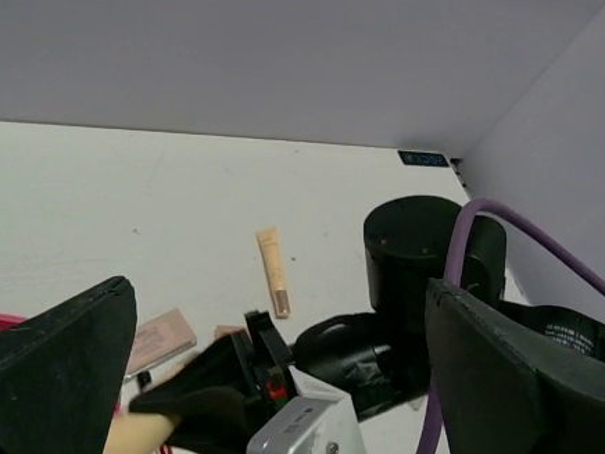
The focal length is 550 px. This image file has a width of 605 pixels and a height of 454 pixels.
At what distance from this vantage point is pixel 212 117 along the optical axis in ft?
2.549

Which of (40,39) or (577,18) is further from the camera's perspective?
(577,18)

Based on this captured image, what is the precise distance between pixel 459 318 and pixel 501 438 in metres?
0.029

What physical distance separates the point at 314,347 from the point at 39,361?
223mm

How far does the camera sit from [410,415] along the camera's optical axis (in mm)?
663

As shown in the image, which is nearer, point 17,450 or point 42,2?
point 17,450

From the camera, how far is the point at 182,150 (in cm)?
76.3

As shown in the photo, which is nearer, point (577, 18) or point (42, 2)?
point (42, 2)

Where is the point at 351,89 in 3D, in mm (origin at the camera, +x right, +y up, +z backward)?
(73, 205, -815)

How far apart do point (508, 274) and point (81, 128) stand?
27.46 inches

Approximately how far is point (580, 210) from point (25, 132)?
2.668 ft

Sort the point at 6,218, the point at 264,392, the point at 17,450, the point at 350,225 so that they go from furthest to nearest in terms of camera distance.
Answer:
1. the point at 350,225
2. the point at 6,218
3. the point at 264,392
4. the point at 17,450

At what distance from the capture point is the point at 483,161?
1035 mm

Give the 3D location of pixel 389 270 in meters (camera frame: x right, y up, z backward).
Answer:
(0.044, -0.022, -0.276)

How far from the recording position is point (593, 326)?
0.302 meters

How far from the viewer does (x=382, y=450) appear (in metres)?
0.621

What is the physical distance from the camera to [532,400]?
8.0cm

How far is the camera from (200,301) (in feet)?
2.092

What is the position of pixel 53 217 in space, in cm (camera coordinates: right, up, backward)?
(-28.8, 1.1, -62.5)

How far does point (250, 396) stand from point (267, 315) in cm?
7.2

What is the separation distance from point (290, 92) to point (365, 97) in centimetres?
12.9

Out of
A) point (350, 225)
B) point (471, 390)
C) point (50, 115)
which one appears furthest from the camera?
point (350, 225)

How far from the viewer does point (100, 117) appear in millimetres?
713
